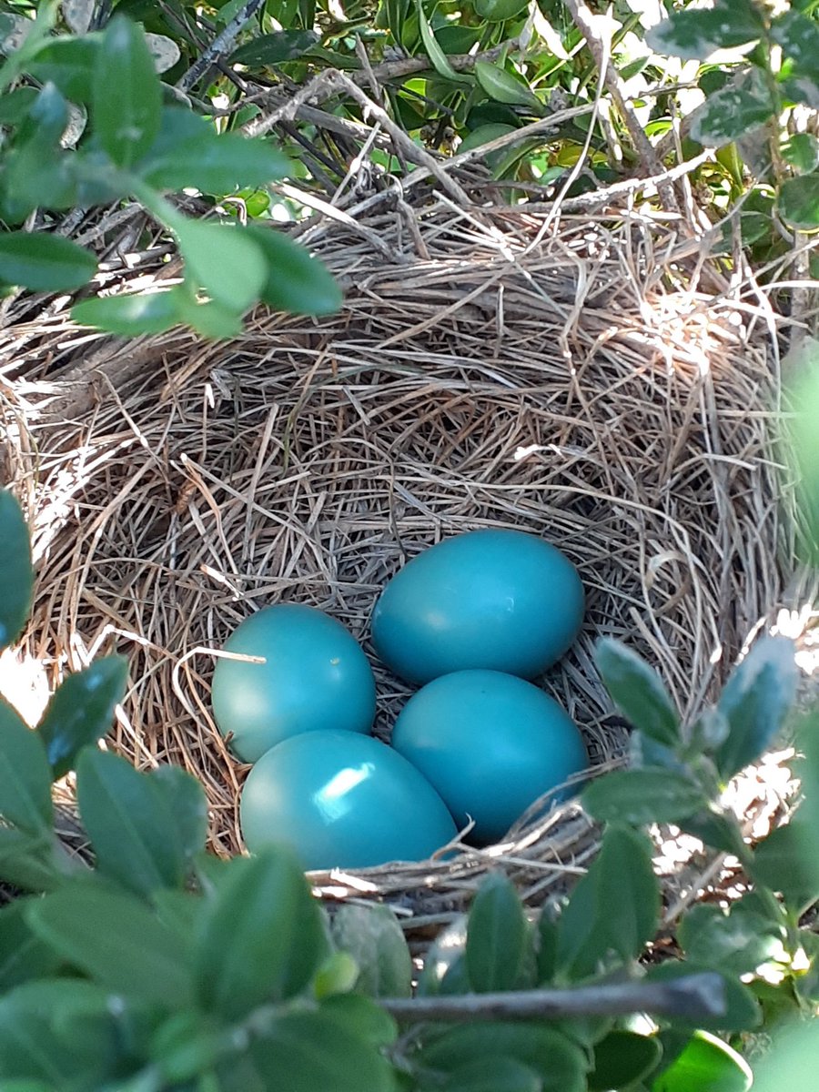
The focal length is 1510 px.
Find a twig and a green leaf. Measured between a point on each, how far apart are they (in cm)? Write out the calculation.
Twig: at (572, 1000), depth: about 18.0 cm
Green leaf: at (258, 935), depth: about 16.1 cm
Difference in the image plane: about 3.8 cm
Depth difference = 18.0 - 16.1 = 1.9 cm
Straight-line distance = sqrt(difference in the image plane^2 + depth difference^2) = sqrt(3.8^2 + 1.9^2) = 4.2 cm
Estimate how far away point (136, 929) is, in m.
0.165
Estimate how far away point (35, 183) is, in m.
0.206
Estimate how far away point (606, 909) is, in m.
0.216
